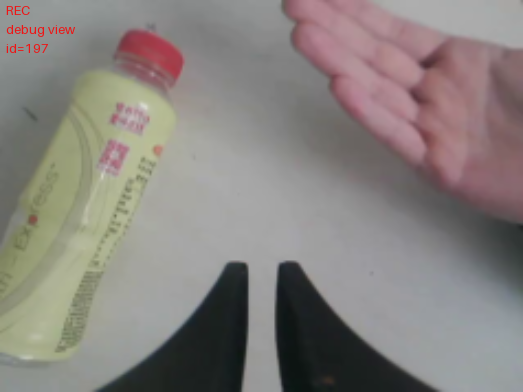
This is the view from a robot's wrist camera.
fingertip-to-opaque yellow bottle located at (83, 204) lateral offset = 4 inches left
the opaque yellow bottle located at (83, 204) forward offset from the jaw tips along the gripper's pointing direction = 4 inches
